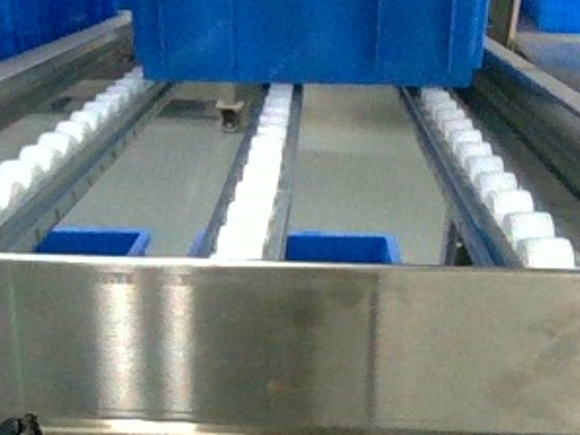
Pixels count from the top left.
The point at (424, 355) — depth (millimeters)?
It's 287 mm away.

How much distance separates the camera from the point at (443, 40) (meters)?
Roughly 0.736 m from the viewpoint.

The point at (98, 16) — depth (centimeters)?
Roughly 105.7 cm from the viewpoint.

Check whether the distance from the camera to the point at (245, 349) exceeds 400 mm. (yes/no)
no

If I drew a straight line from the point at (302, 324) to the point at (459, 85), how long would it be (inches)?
Roughly 20.3 in.

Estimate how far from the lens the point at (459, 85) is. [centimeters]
That's 75.1 cm.

